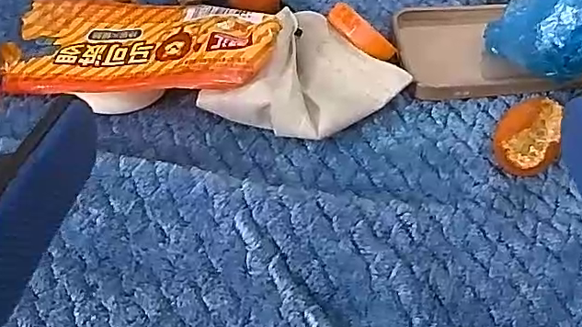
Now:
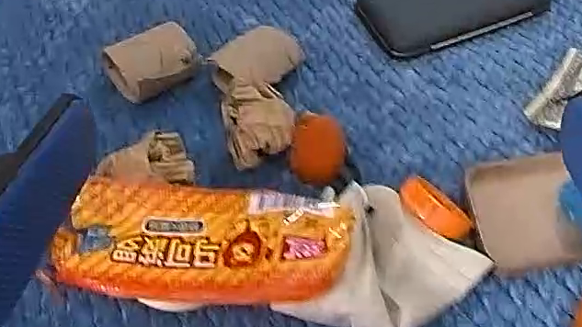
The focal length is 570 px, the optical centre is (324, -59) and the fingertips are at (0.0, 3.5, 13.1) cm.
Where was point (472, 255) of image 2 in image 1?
[392, 70]
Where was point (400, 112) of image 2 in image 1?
out of view
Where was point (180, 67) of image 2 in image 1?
out of view
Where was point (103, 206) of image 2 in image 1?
[53, 21]
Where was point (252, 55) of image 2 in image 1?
out of view
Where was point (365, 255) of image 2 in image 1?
[289, 61]
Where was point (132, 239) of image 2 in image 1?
[75, 46]
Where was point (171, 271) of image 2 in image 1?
[107, 68]
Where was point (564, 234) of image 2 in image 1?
[487, 68]
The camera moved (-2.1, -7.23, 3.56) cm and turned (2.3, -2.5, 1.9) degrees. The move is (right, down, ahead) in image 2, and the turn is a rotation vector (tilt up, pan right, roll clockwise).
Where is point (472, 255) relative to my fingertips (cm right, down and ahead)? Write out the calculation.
Match in image 1: (392, 70)
Lens distortion: too large to triangulate
Depth by eye ≈ 22.4 cm
Right of the camera ≈ 6.7 cm
Down from the camera ≈ 14.3 cm
From the fingertips = (right, down, depth) - fingertips = (6.7, 14.3, 22.4) - (0.0, 3.5, 13.1) = (6.7, 10.8, 9.3) cm
Between the fingers? no
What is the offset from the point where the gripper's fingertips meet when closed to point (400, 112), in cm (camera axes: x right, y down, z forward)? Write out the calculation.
Match in image 1: out of view, so can't triangulate
Depth by eye ≈ 34.7 cm
Right of the camera ≈ 4.8 cm
Down from the camera ≈ 10.8 cm
From the fingertips = (right, down, depth) - fingertips = (4.8, 10.8, 34.7) - (0.0, 3.5, 13.1) = (4.8, 7.3, 21.6) cm
Between the fingers? no
